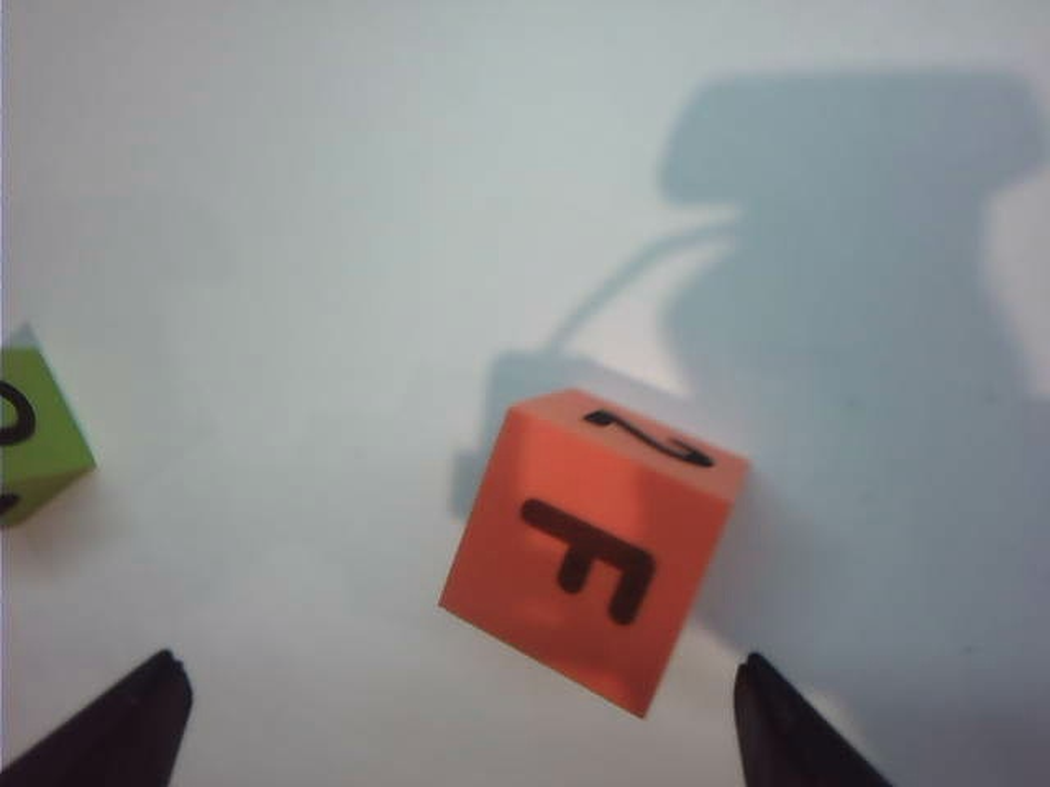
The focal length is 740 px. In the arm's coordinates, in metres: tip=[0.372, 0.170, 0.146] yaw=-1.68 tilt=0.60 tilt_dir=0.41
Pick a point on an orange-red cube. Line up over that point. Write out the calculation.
Orange-red cube: at (593, 551)
Going straight down, the gripper lands at: (591, 560)
Gap right in the image ≈ 0.000 m
Gap up in the image ≈ 0.002 m
Image right, in the arm's axes = (cos(yaw), sin(yaw)) = (cos(-1.68), sin(-1.68)) = (-0.109, -0.994)
Image up, in the arm's axes = (-sin(yaw), cos(yaw)) = (0.994, -0.109)
Move = gap right · image right + gap up · image up = 0.000 · (-0.109, -0.994) + 0.002 · (0.994, -0.109) = (0.002, 0.000) m
Goal = tip + move = (0.372, 0.170) + (0.002, 0.000) = (0.374, 0.170) m
Length of the move = √(0.002² + 0.000²) = 0.002 m
Lined up already (within 0.02 m)? 0.002 < 0.02, so yes
